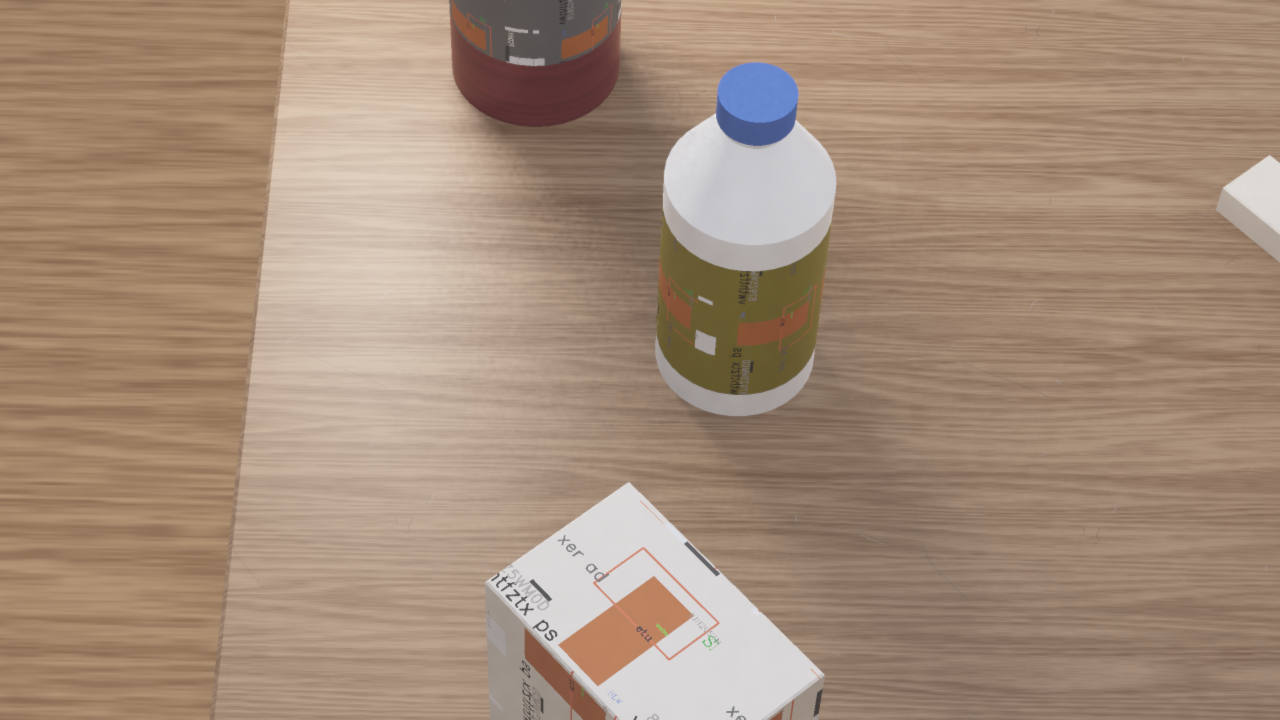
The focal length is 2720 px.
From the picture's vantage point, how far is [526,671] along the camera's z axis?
0.880m

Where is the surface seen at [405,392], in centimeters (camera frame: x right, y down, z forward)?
(-9.7, 1.3, 111.9)

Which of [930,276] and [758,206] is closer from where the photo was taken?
[758,206]

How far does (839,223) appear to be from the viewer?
1.179 meters

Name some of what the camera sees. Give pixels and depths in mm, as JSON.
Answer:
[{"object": "bottle", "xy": [743, 249], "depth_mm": 1029}]

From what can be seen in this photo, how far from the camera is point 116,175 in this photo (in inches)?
80.85

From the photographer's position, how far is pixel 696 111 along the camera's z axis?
3.987 feet

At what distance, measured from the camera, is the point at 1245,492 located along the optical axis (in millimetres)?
1100

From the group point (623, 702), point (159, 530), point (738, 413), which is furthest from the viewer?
point (159, 530)

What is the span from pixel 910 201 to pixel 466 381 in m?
0.215

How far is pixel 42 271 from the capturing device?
6.552 ft

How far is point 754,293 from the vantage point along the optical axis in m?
1.050

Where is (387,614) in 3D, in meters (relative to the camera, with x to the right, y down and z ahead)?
(-0.098, 0.099, 1.056)

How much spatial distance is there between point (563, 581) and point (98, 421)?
3.650 feet

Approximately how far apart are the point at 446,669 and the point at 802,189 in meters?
0.228

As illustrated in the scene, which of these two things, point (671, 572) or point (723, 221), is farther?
point (723, 221)

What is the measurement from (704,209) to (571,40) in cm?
17.1

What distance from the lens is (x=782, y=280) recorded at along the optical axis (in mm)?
1048
